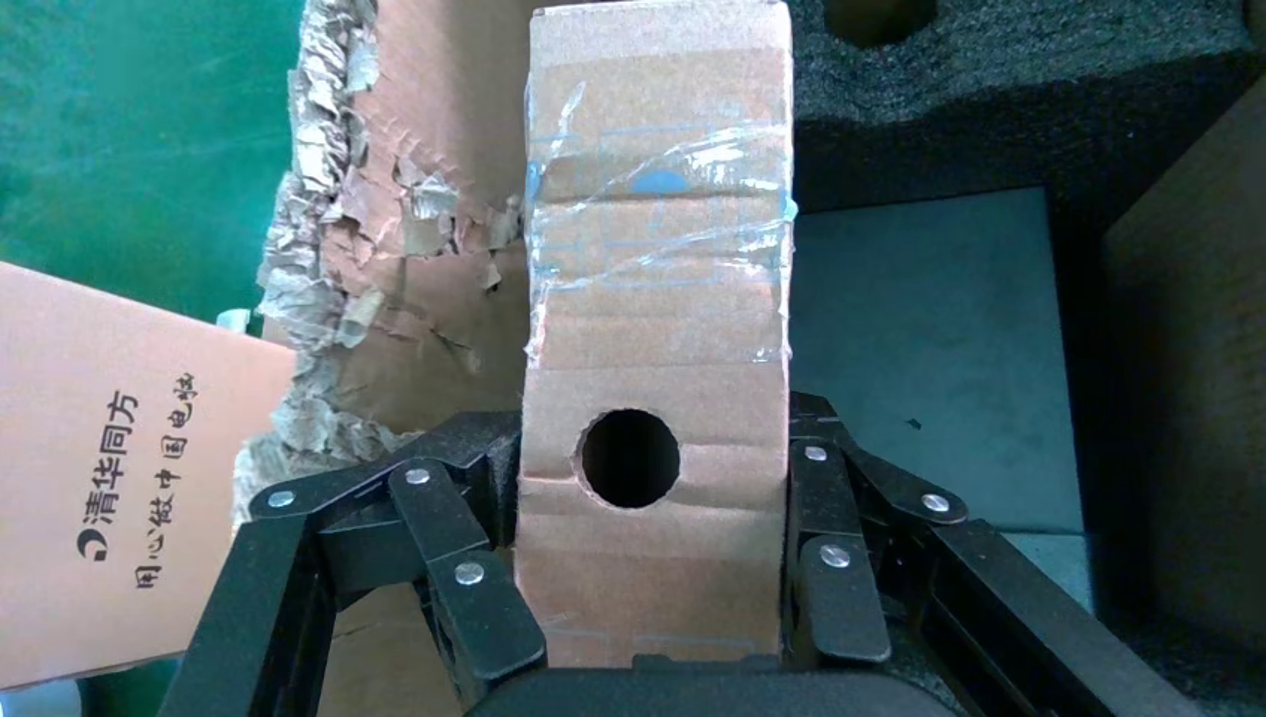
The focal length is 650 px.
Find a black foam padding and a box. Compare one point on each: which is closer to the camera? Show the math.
Black foam padding: pixel (1057, 93), depth ≈ 26.9 cm
Box: pixel (138, 389), depth ≈ 76.7 cm
Depths: 26.9 < 76.7
Closer: black foam padding
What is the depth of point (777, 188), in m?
0.129
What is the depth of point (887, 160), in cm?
32.6
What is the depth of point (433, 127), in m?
0.205
